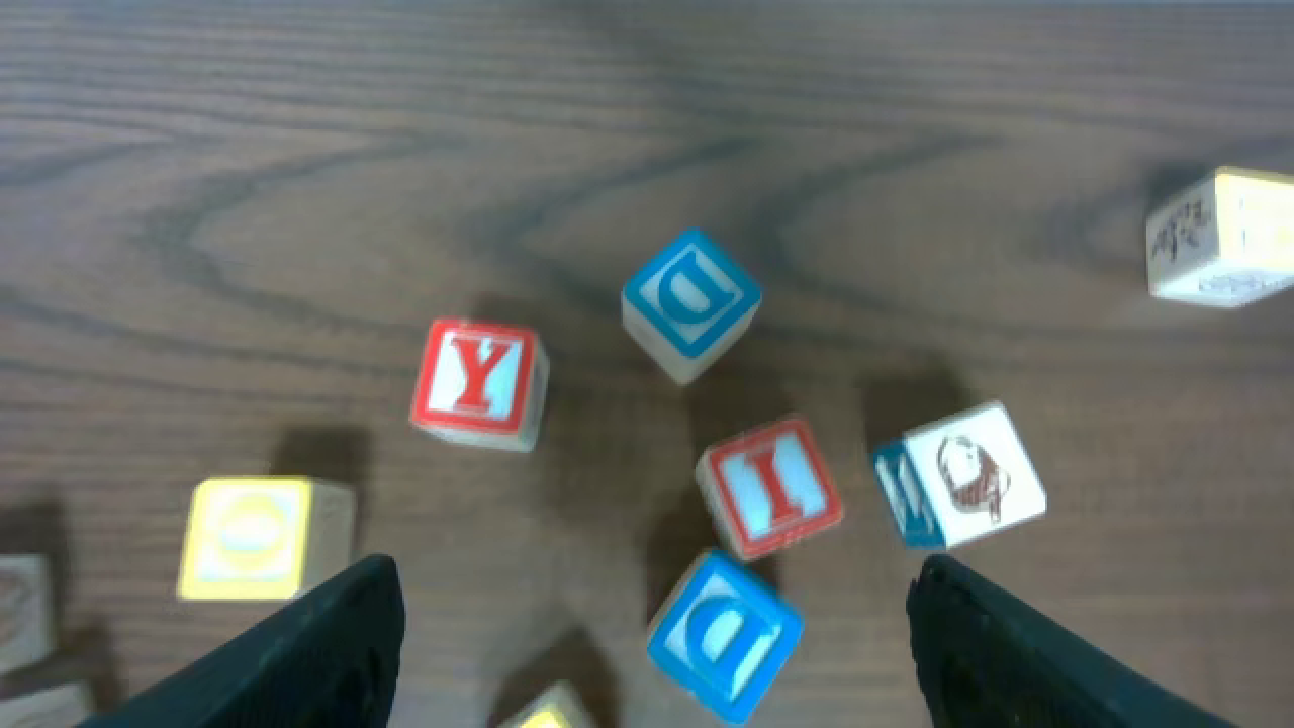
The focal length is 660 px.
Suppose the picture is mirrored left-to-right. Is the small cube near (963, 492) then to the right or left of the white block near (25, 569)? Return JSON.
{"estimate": "left"}
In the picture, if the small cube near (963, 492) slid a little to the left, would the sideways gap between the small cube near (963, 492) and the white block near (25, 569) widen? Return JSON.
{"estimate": "no"}
